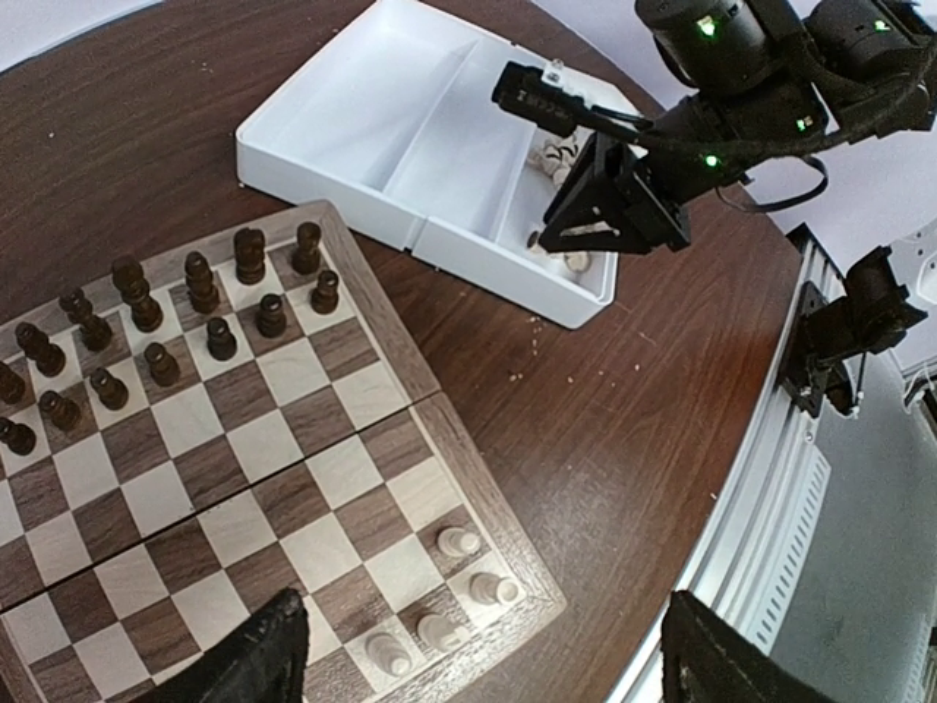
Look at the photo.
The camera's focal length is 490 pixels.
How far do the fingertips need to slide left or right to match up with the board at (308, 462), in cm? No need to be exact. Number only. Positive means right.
-9
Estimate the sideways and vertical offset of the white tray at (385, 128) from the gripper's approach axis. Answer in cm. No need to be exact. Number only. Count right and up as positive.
(-8, 11)
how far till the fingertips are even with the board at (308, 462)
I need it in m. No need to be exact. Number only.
0.13
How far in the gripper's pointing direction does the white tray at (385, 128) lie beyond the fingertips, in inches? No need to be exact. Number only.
13
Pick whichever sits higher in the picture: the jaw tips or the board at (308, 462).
the board at (308, 462)
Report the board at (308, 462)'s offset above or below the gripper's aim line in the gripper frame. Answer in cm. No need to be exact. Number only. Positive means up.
-5
